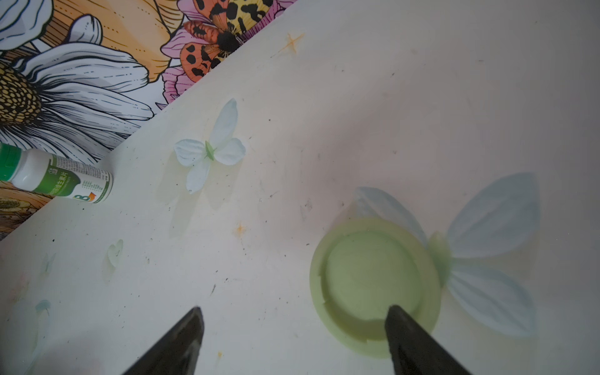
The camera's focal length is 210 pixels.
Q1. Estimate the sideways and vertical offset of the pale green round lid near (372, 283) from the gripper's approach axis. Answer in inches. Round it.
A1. right: 2 inches / down: 1 inch

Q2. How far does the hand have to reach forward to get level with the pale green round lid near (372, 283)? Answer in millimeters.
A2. 41 millimeters

